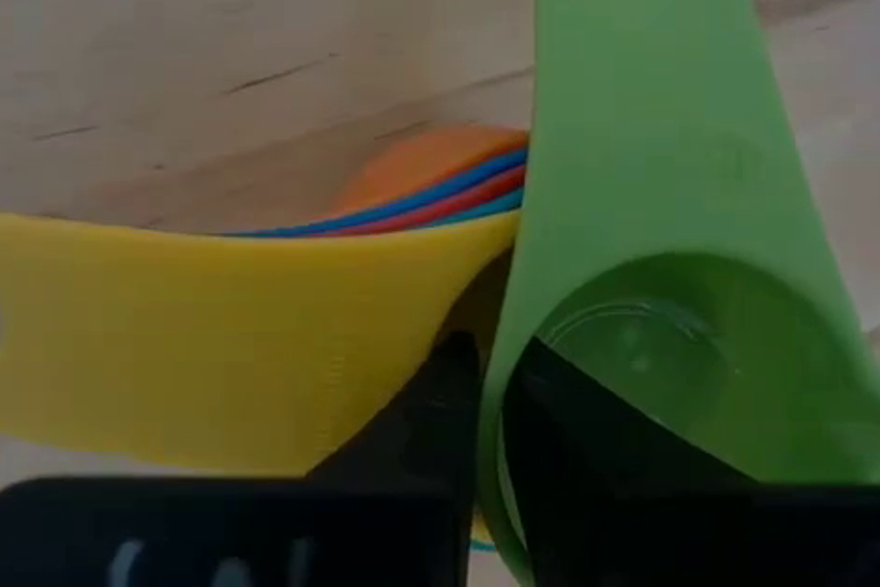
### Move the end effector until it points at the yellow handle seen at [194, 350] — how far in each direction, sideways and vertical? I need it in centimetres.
left 4.4, then up 1.4

